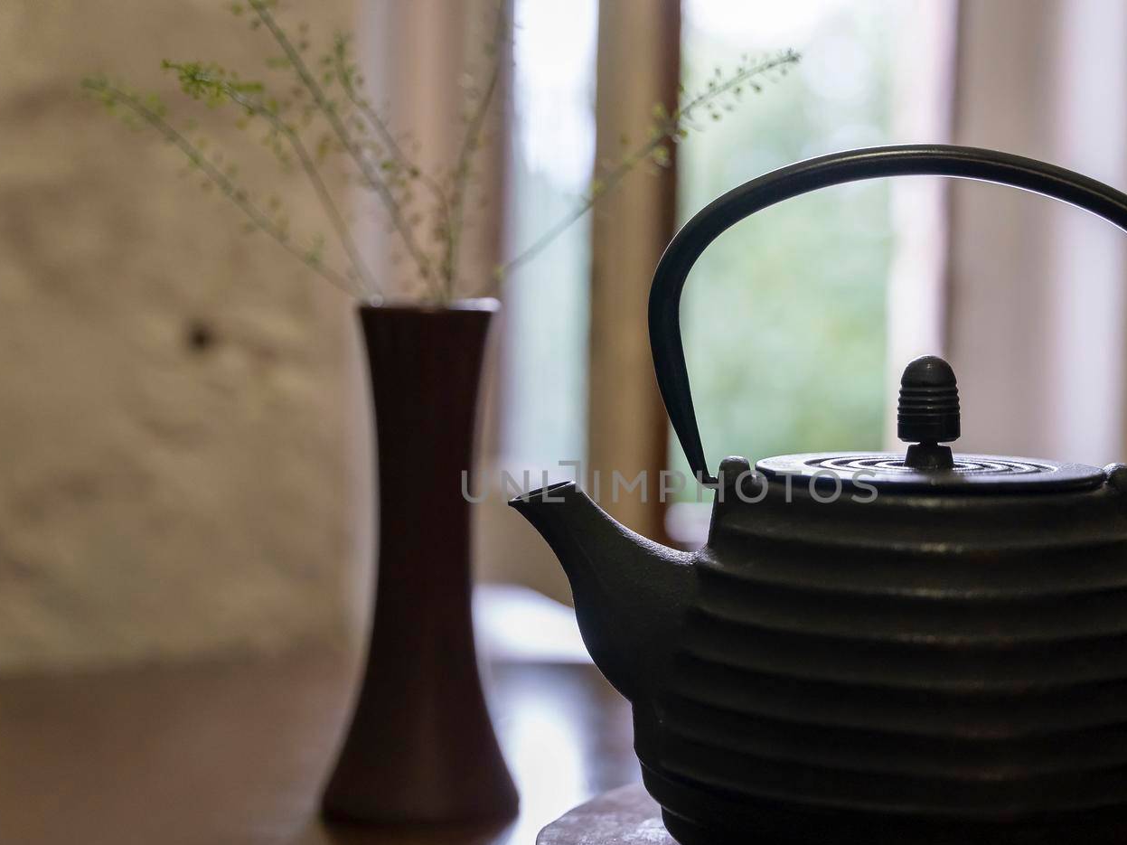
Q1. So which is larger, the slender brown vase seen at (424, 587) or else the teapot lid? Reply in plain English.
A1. If the slender brown vase seen at (424, 587) and the teapot lid were placed side by side, the bigger would be the slender brown vase.

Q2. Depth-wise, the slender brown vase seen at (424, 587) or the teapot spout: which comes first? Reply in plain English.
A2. From the camera's viewpoint, the closer of the slender brown vase seen at (424, 587) and the teapot spout is the teapot spout.

